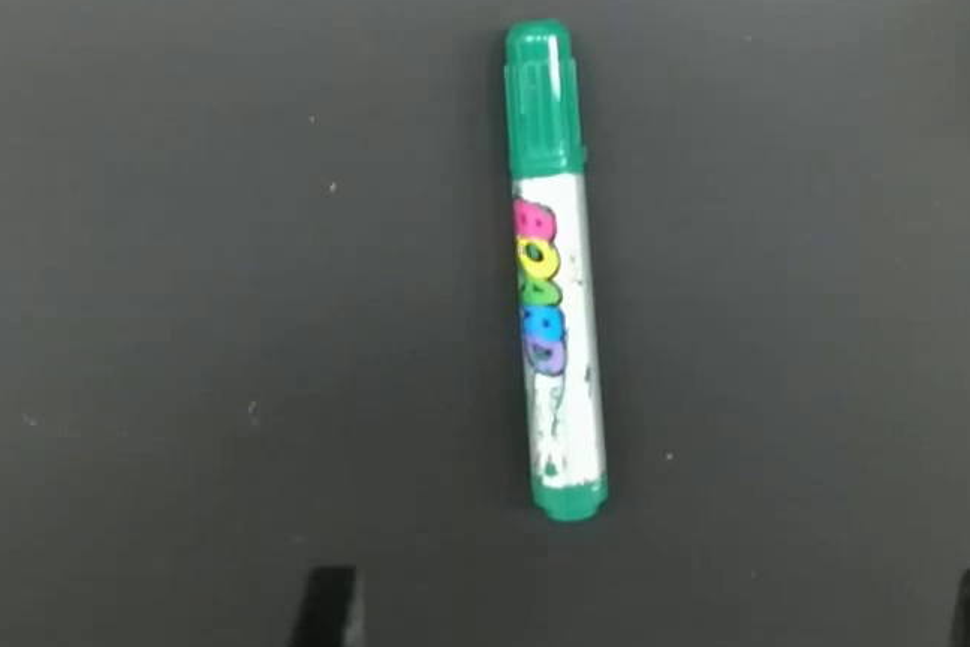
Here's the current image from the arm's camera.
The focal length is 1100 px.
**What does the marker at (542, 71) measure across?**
Looks like 1.7 centimeters.

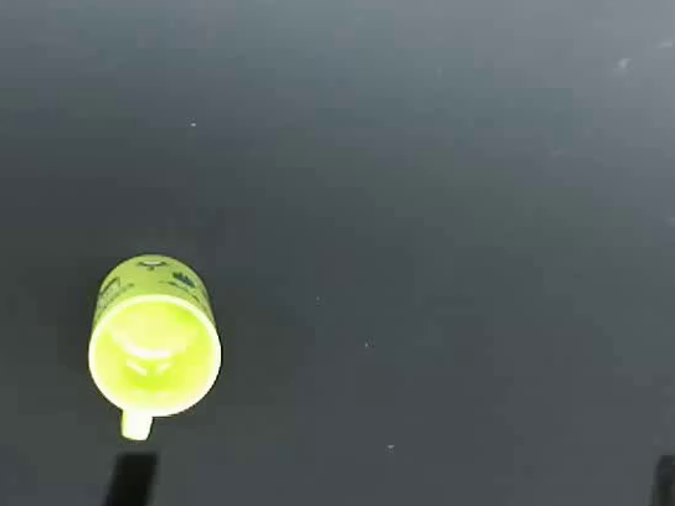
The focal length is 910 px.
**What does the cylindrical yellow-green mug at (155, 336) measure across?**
Looks like 9.1 centimeters.

